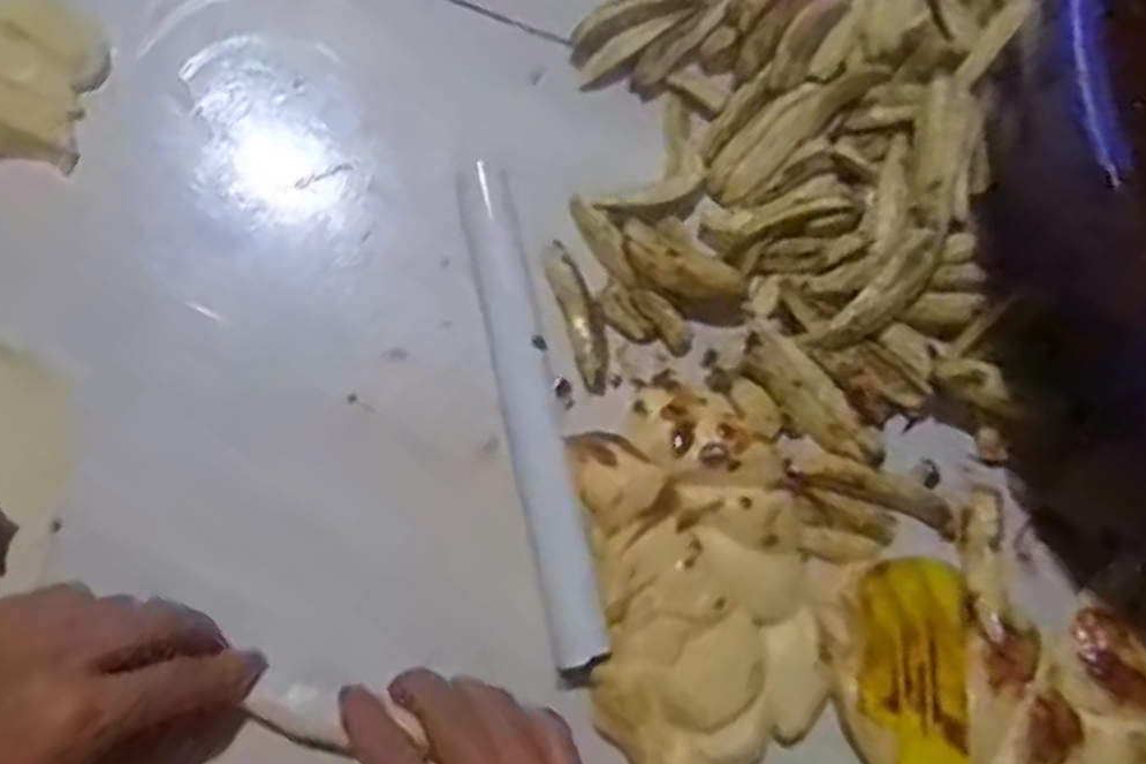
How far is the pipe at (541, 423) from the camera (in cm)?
43.6
